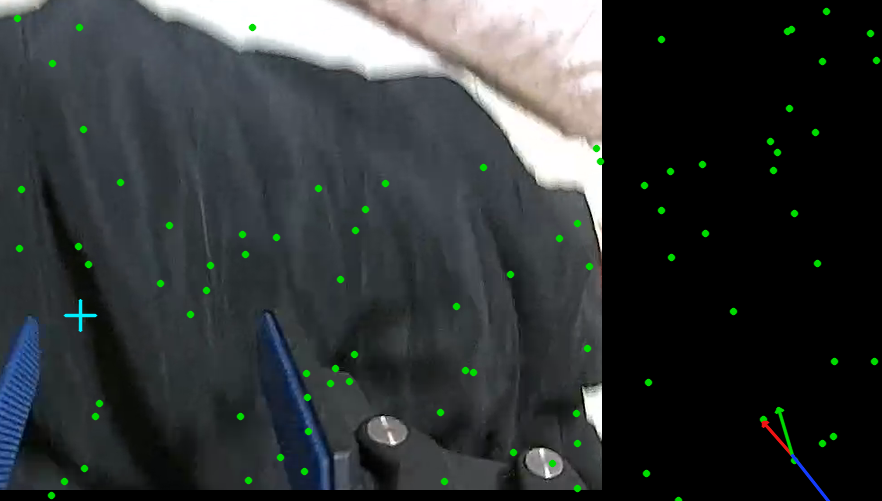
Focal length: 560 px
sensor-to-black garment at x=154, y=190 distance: 18.3 cm.
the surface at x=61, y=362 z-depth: 15.9 cm.
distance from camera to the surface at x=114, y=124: 18.5 cm.
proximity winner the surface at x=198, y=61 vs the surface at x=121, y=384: The surface at x=121, y=384.
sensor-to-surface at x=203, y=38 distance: 23.0 cm.
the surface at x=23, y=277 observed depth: 16.0 cm.
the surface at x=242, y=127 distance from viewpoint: 21.1 cm.
